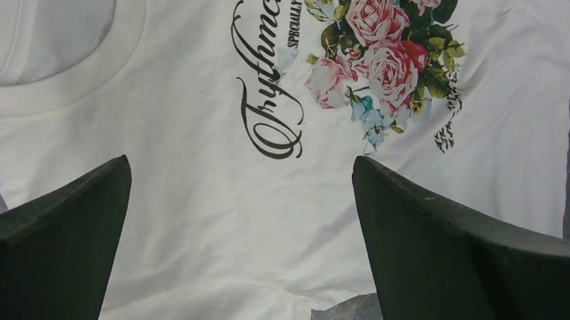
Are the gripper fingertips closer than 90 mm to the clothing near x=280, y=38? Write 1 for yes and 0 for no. 0
